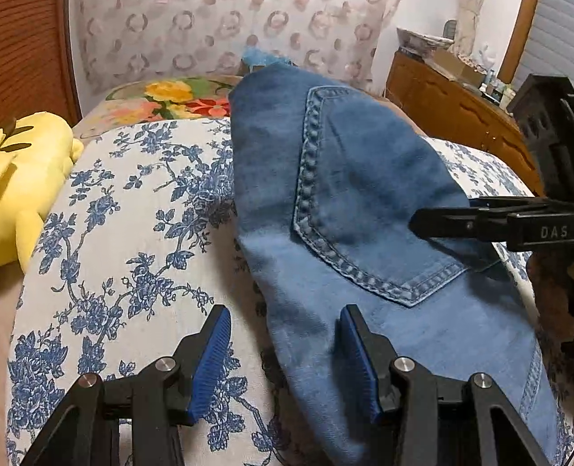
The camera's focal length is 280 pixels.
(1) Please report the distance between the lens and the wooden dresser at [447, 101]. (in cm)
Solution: 136
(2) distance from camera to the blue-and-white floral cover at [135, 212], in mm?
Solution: 176
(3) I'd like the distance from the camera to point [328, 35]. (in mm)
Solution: 1548
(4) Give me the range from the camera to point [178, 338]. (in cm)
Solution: 13
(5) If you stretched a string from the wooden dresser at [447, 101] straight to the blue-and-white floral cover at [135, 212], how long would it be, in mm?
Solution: 1807
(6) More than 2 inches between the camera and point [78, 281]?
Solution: Yes.
